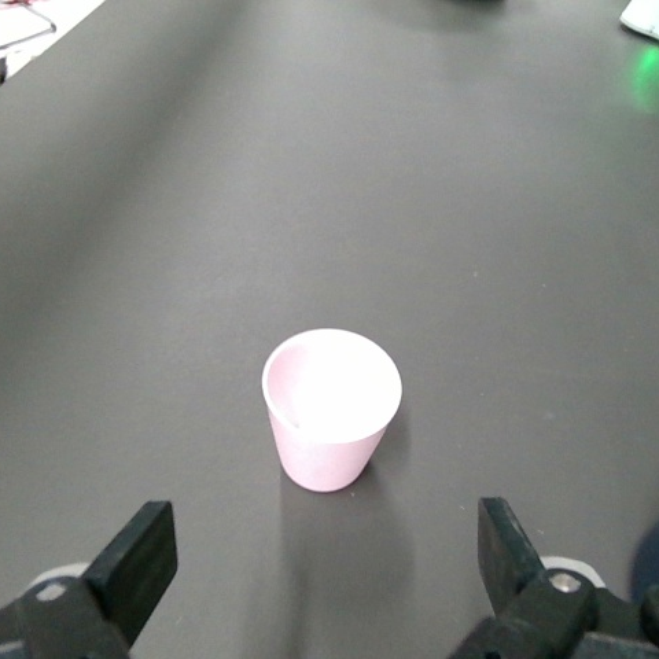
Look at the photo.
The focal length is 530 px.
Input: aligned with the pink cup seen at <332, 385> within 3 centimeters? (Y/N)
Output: Y
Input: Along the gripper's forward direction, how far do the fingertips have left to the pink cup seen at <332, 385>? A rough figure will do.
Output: 17 centimeters
